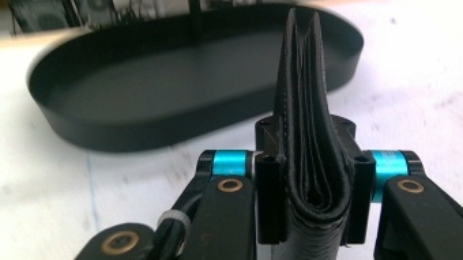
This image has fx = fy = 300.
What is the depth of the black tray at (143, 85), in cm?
26.1
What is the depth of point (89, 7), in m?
1.33
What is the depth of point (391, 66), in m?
0.32
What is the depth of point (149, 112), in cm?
23.8
